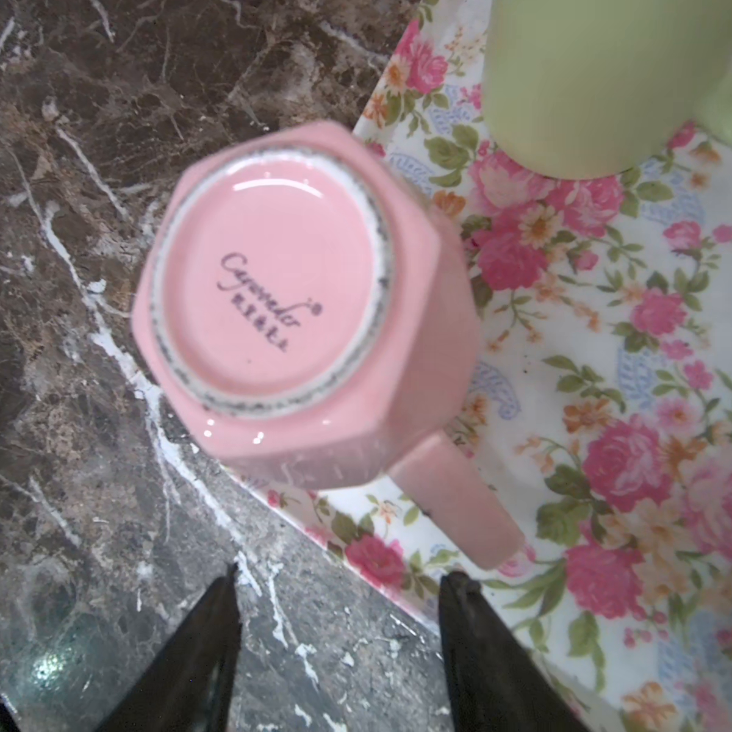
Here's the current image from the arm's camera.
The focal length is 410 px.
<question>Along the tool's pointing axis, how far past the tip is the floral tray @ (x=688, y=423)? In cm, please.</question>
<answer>Around 6.3 cm</answer>
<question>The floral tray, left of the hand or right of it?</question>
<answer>Right</answer>
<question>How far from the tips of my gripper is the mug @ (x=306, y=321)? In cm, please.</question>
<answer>Around 6.3 cm</answer>
